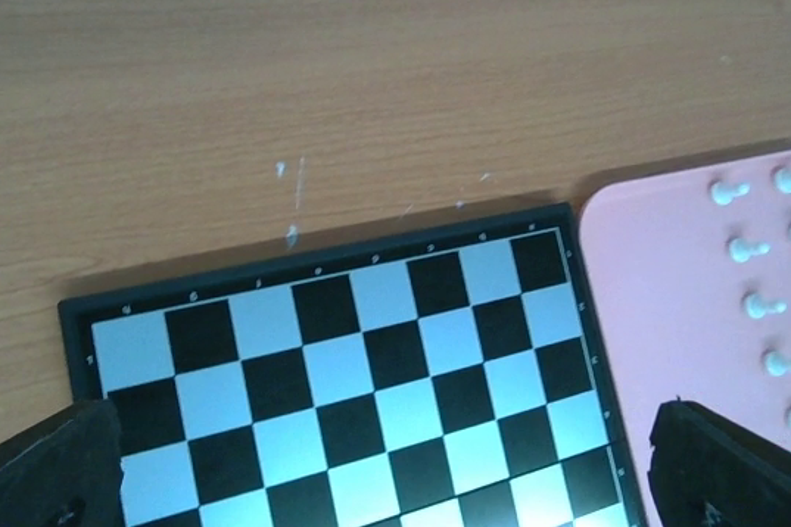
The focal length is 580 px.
left or right for the white pawn at (788, 181) Right for the white pawn at (788, 181).
left or right for the pink tray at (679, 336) Right for the pink tray.
how far in front of the tool tip is the pink tray, along the approach Looks like 23.1 cm.
Do you know how far the fingertips are from the board at (385, 409)? About 21.3 cm from the board at (385, 409).
